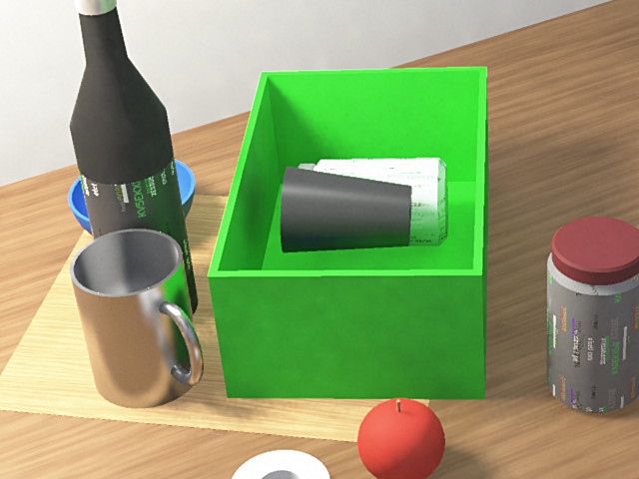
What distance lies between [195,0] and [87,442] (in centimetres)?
65.4

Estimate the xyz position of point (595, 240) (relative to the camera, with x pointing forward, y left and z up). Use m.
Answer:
(1.072, -0.197, -0.001)

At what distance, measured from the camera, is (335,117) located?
4.452 feet

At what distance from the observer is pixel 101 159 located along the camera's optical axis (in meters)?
1.146

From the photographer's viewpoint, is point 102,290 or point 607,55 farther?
point 607,55

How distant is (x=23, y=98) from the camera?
162.1 cm

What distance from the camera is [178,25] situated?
1655 millimetres

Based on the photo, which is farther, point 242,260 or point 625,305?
point 242,260

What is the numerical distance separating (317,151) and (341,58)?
412 mm

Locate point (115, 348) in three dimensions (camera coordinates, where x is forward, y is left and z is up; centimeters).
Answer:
(113.8, 15.4, -8.3)

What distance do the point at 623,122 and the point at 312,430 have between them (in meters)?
0.504

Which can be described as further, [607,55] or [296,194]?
[607,55]

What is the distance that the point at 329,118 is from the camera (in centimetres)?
135.8

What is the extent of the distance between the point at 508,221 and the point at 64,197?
1.379 ft

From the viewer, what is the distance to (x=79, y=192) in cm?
135.9

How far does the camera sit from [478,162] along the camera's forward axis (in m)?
1.196

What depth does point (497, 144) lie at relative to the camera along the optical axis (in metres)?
1.437

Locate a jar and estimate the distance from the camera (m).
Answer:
(593, 314), 1.064 m

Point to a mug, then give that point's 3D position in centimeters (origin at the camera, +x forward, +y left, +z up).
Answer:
(137, 325), at (112.4, 13.6, -6.5)
